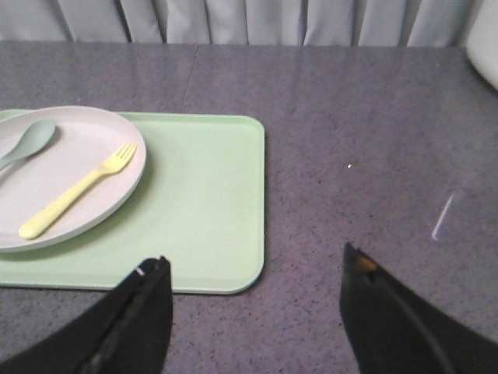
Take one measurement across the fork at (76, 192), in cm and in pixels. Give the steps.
True size ~ 15.7 cm
Edges: (22, 237), (136, 145)
Size in pixels = sqrt((136 - 22)**2 + (237 - 145)**2) = 146 px
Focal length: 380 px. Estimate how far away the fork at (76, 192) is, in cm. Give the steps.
Distance = focal length * true size / size in pixels = 380 * 15.7 / 146 = 40.9 cm
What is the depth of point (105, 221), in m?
0.400
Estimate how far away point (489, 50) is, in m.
0.550
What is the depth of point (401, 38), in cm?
68.3
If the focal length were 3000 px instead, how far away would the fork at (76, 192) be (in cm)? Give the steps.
Distance = focal length * true size / size in pixels = 3000 * 15.7 / 146 = 322.6 cm
